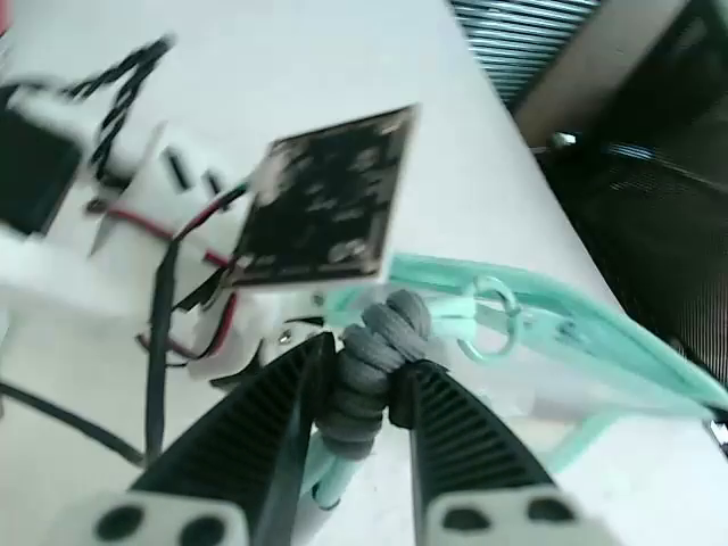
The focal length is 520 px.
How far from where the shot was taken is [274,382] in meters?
0.116

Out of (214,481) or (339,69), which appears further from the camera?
(339,69)

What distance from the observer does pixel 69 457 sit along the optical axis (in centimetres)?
26.3

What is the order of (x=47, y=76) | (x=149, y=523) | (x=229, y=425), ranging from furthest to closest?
(x=47, y=76), (x=229, y=425), (x=149, y=523)

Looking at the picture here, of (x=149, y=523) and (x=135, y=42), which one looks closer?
(x=149, y=523)

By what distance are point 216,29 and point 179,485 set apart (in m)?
0.421

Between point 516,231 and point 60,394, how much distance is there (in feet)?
1.324

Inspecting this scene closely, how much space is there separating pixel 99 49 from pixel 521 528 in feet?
1.321

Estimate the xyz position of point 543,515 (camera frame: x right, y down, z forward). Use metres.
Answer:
(0.028, 0.038, 0.078)

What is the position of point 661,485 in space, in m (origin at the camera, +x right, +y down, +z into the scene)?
(0.268, 0.194, 0.456)

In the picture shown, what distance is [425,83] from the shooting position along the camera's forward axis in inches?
21.05

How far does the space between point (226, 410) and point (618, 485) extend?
1.429 ft

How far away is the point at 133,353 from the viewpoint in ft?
0.980

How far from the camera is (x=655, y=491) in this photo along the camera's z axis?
0.449 metres

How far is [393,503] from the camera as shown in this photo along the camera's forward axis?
333 millimetres

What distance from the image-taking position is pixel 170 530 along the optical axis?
0.234 feet

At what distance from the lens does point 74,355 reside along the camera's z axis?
0.284m

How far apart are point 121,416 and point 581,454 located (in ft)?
1.160

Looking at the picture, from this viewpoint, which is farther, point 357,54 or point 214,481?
point 357,54

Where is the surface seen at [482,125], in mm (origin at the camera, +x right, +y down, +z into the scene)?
(134, -149, 553)

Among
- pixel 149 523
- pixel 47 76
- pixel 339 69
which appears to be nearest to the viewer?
pixel 149 523

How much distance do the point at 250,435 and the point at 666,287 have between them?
23.47 inches

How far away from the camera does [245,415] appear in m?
0.104
